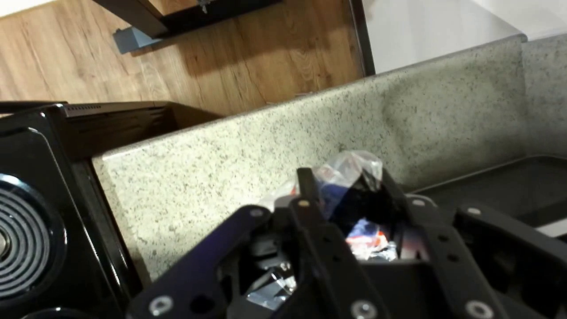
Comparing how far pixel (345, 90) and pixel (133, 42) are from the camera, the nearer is pixel (345, 90).
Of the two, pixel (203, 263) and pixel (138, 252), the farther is pixel (138, 252).
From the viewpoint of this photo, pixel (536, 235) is 0.108 m away.
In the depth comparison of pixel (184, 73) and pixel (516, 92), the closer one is pixel (516, 92).
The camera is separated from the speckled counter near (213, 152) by 0.599 m.
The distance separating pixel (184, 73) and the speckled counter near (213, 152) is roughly 0.952 m.
